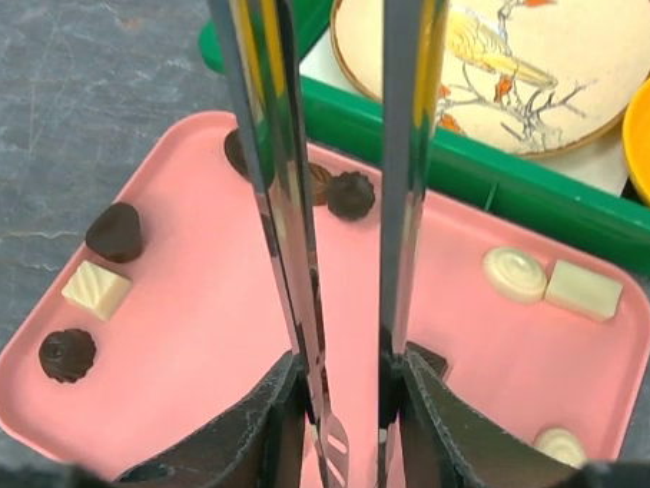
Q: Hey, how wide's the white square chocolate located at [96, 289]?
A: The real-world width of the white square chocolate located at [96, 289] is close to 1.2 inches.
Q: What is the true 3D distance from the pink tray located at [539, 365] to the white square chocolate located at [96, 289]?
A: The distance separating the pink tray located at [539, 365] and the white square chocolate located at [96, 289] is roughly 9.5 inches.
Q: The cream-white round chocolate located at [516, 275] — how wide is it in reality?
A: The breadth of the cream-white round chocolate located at [516, 275] is about 1.4 inches.
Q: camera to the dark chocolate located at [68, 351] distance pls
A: The dark chocolate located at [68, 351] lies at roughly 11.5 inches from the camera.
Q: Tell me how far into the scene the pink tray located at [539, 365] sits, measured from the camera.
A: From the viewpoint of this photo, the pink tray located at [539, 365] is 11.6 inches away.
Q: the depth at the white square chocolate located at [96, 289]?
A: The range from the camera to the white square chocolate located at [96, 289] is 12.0 inches.
